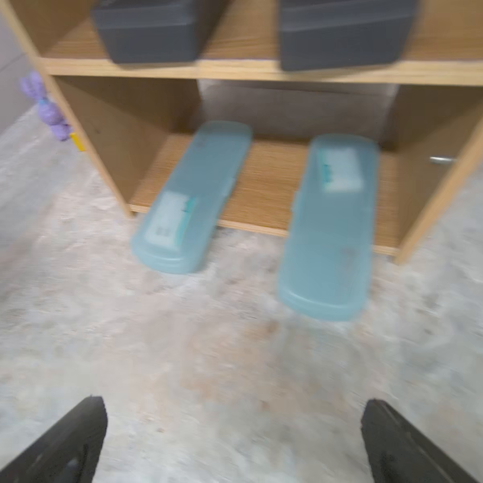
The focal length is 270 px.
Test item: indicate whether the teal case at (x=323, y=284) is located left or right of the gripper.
right
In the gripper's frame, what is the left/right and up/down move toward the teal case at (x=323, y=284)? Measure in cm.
7.5 cm to the right, 4.0 cm down
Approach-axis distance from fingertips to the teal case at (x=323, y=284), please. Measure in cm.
13.6 cm
